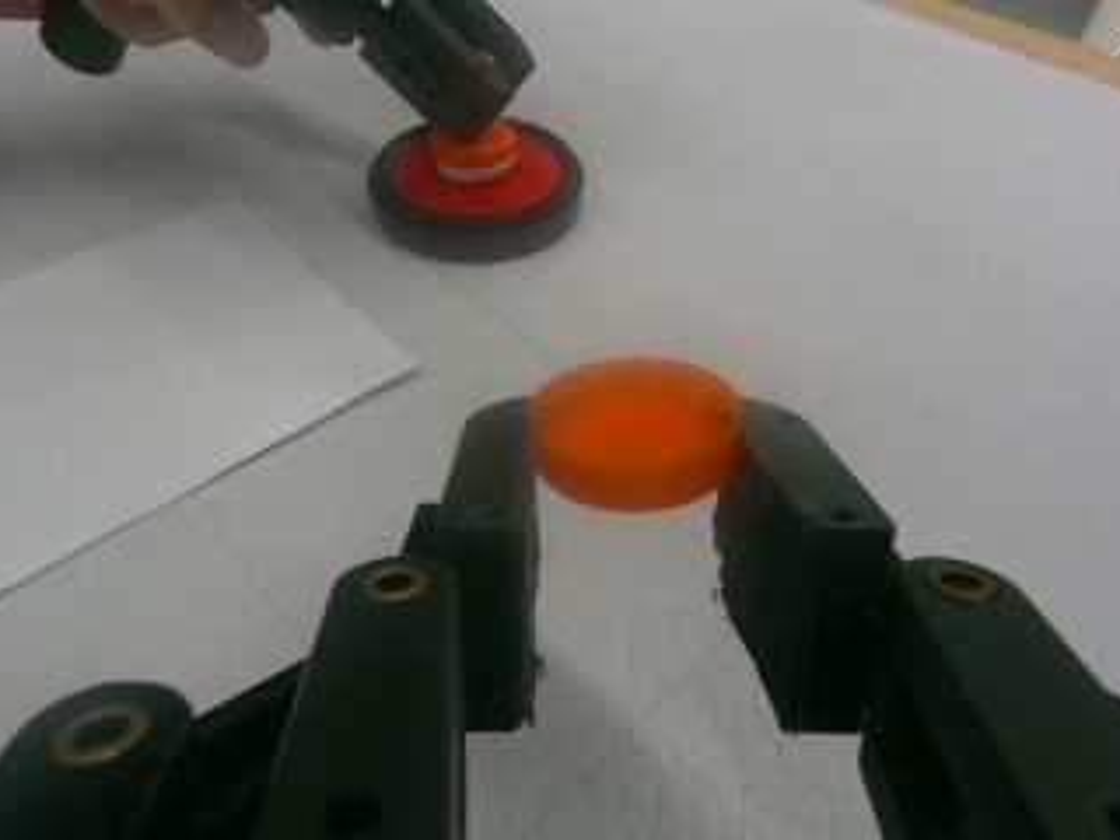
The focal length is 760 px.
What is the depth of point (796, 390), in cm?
19.9
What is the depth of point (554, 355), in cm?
20.5
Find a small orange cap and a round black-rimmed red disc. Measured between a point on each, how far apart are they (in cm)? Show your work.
Small orange cap: at (474, 162), depth ≈ 23.1 cm
Round black-rimmed red disc: at (463, 222), depth ≈ 22.5 cm
Offset across the image ≈ 2.0 cm
Depth offset = 23.1 − 22.5 = 0.6 cm
Distance = √(offset across the image² + depth offset²) = √(2.0² + 0.6²) = 2.1 cm
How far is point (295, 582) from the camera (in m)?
0.158
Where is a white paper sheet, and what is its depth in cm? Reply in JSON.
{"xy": [50, 404], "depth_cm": 18.8}
